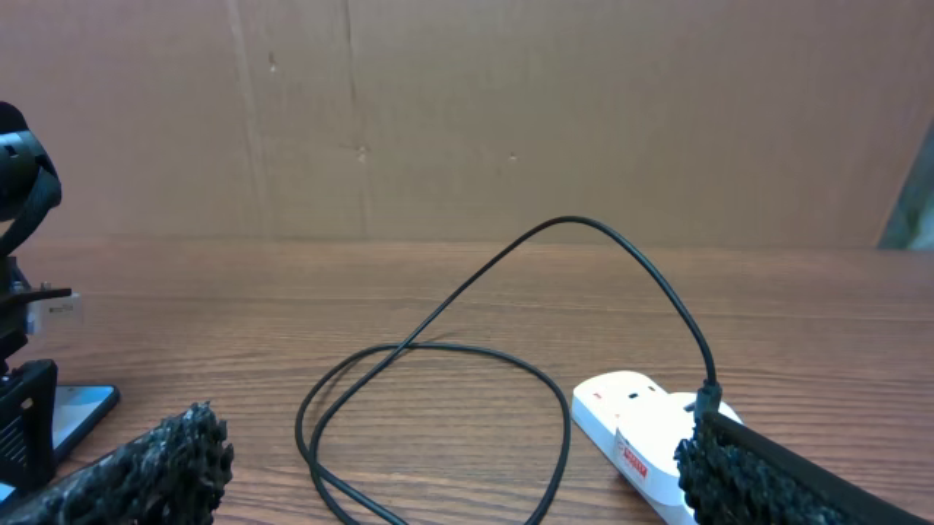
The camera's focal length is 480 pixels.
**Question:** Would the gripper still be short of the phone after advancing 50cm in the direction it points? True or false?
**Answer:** false

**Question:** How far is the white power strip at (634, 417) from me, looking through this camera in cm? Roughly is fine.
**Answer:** approximately 28cm

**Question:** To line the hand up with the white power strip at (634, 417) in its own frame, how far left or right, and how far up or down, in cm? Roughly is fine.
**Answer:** right by 10cm, down by 13cm

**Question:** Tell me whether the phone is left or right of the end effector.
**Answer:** left

